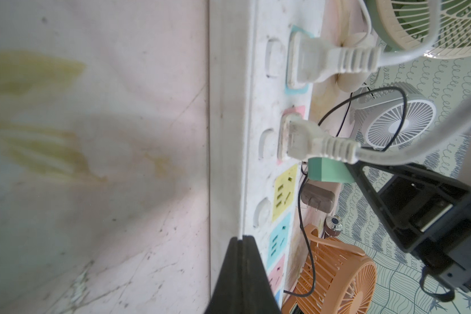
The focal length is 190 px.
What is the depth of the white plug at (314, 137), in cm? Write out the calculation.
True size ~ 3.5 cm
Edges: (280, 136), (350, 139)
Size in pixels = sqrt((350 - 280)**2 + (139 - 136)**2) = 70 px
Depth = focal length * true size / size in pixels = 190 * 3.5 / 70 = 9.5 cm
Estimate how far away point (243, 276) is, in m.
0.07
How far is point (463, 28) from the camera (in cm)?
26.3
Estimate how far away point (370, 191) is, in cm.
19.5
